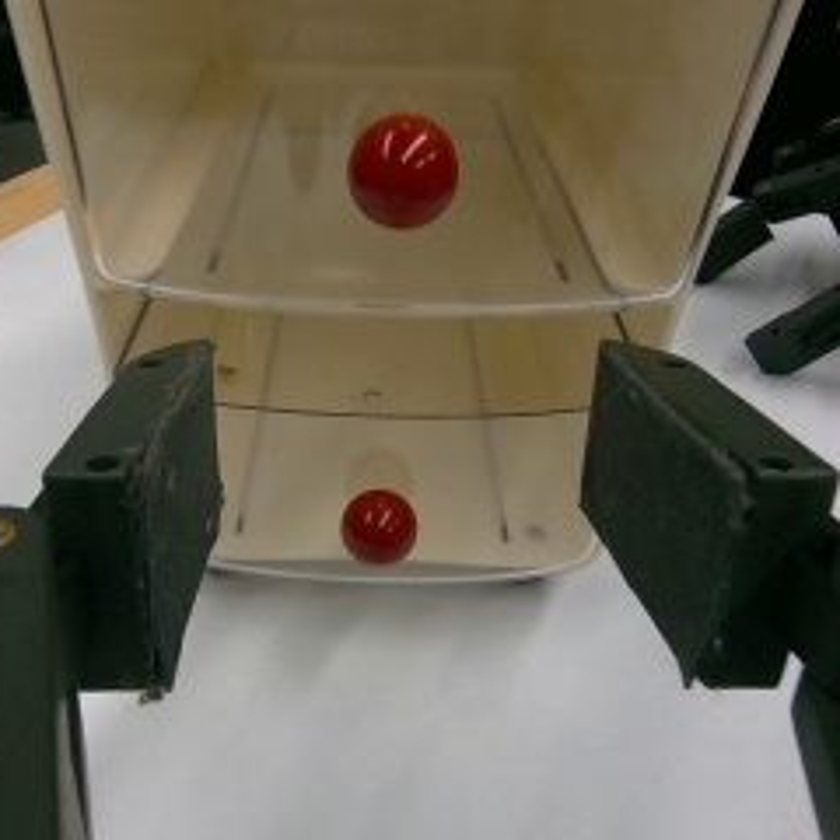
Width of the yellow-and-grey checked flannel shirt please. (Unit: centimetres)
I can't tell, because I don't see any yellow-and-grey checked flannel shirt.
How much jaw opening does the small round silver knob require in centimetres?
I can't answer that: there isn't a small round silver knob in the photo.
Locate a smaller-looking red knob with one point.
(379,526)
